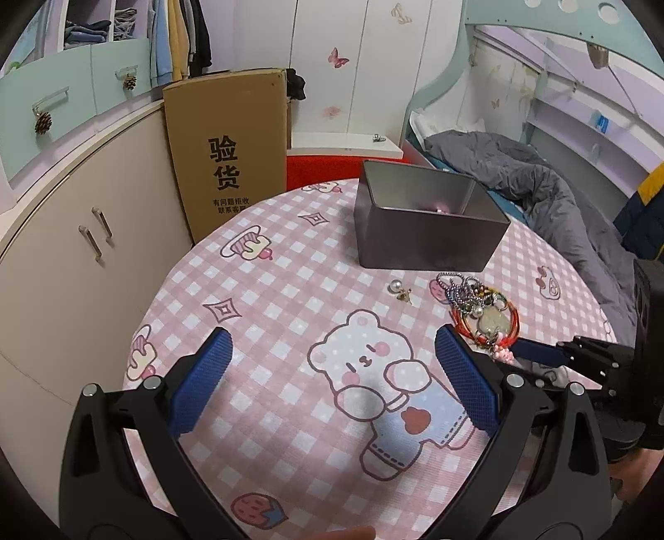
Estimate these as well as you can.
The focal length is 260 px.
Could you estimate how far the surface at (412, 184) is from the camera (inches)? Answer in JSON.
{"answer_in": 10.8}
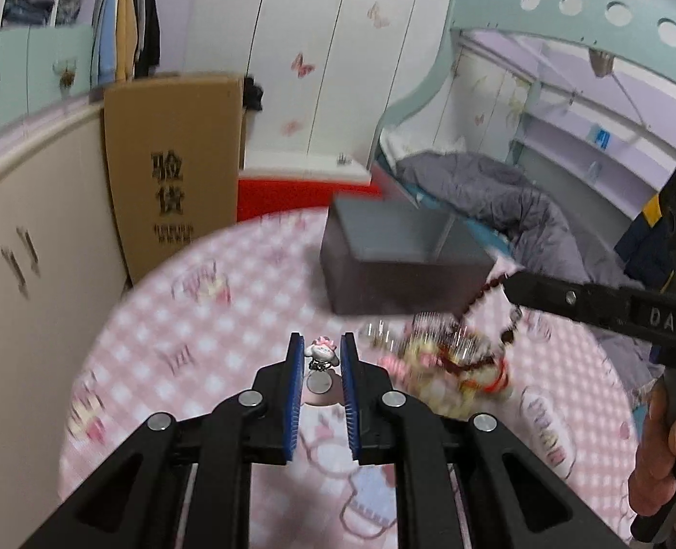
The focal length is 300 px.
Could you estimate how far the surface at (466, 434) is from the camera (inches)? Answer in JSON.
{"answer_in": 2.6}
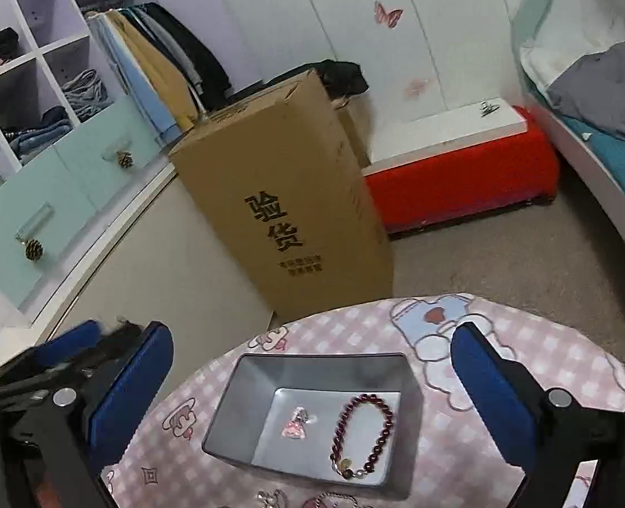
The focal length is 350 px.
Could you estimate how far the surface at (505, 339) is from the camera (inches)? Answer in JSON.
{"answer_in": 9.7}
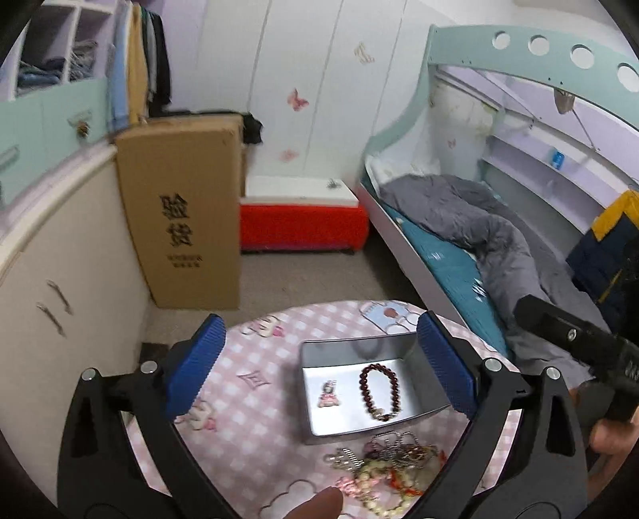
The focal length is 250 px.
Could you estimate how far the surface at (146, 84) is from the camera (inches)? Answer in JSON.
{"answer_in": 25.4}
